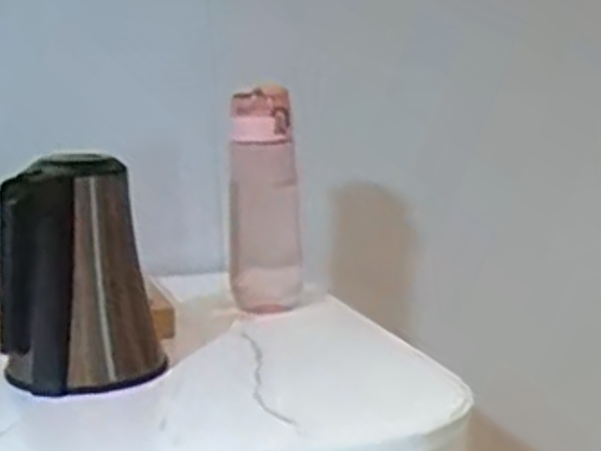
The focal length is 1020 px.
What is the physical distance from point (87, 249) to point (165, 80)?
2.799ft

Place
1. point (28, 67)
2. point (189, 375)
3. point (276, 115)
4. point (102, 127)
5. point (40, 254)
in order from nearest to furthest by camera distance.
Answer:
1. point (40, 254)
2. point (189, 375)
3. point (276, 115)
4. point (28, 67)
5. point (102, 127)

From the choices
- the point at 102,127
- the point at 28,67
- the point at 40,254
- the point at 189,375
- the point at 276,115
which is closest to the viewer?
the point at 40,254

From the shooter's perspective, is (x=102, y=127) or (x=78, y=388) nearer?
(x=78, y=388)

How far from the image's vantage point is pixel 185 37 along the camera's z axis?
1.61 metres

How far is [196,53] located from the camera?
64.09 inches

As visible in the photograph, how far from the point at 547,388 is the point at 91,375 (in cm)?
104.8

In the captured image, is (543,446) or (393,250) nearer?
(393,250)

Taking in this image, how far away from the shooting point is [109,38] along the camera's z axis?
58.84 inches

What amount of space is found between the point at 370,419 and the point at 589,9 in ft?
3.49

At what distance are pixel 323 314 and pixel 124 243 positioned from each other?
25.2 centimetres

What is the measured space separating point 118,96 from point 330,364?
861mm

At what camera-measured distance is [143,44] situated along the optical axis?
1547 mm

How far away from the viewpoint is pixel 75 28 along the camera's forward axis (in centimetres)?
141.9

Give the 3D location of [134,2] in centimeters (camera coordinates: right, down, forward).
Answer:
(-24.7, -33.2, 150.7)

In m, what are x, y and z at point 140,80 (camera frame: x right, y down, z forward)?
(-0.253, -0.229, 1.600)

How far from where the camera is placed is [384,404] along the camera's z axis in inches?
30.46

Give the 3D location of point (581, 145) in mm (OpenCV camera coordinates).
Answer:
(462, -131, 1692)

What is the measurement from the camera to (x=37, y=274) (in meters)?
0.79

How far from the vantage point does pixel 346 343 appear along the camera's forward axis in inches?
35.96

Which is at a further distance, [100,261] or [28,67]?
[28,67]

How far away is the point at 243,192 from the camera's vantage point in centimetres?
106.8

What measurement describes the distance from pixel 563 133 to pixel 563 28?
0.576 feet
